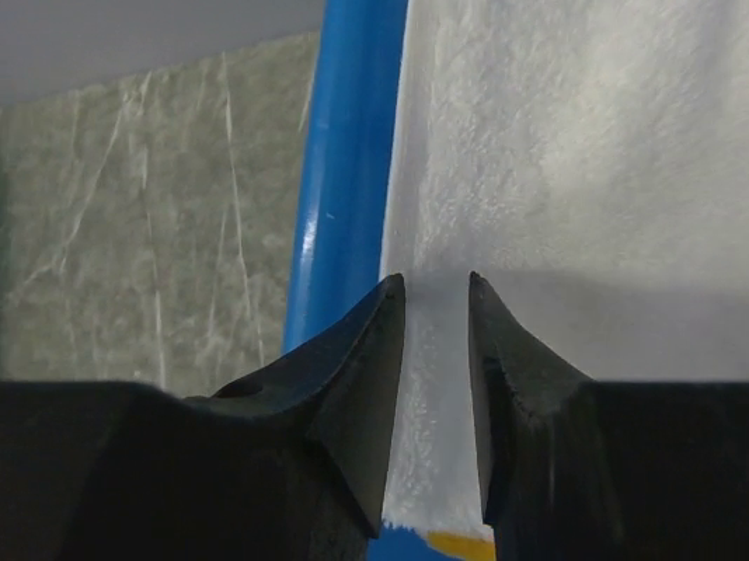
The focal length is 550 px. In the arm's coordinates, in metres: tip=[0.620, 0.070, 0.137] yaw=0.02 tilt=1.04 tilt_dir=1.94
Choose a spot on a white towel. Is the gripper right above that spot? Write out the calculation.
White towel: pixel (644, 112)
Where the gripper would land: (456, 287)
Error right in the image ≈ 0.051 m
Error up in the image ≈ 0.048 m
Image right, in the arm's axes = (cos(yaw), sin(yaw)) = (cos(0.02), sin(0.02)) = (1.000, 0.020)
Image up, in the arm's axes = (-sin(yaw), cos(yaw)) = (-0.020, 1.000)
Move = error right × image right + error up × image up = 0.051 × (1.000, 0.020) + 0.048 × (-0.020, 1.000) = (0.050, 0.049) m
Goal = tip + move = (0.620, 0.070) + (0.050, 0.049) = (0.670, 0.119) m
Distance to move = √(0.050² + 0.049²) = 0.070 m
Lined up (within 0.02 m)? 0.070 ≥ 0.02, so no
